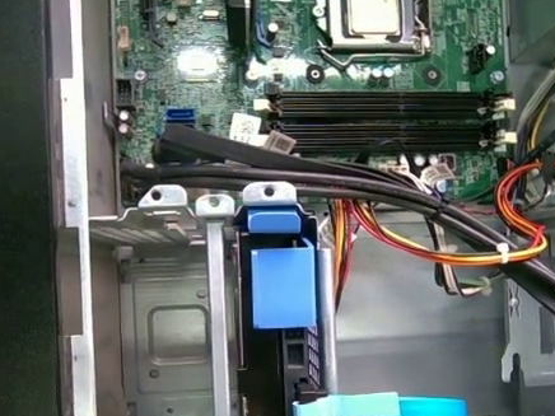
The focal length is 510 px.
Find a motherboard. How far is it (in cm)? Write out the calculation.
Position in the image: (367, 59)
Edge pixels: (116, 76), (504, 76)
Apparent size = 504 - 116 = 388 px
Real size ≈ 24.5 cm
Depth = focal length · real size / apparent size = 510 · 24.5 / 388 = 32.2 cm
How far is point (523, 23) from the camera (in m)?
0.32
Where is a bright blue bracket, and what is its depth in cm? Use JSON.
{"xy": [387, 407], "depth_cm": 16.2}
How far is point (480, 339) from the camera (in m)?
0.34
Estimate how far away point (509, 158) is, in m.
0.32
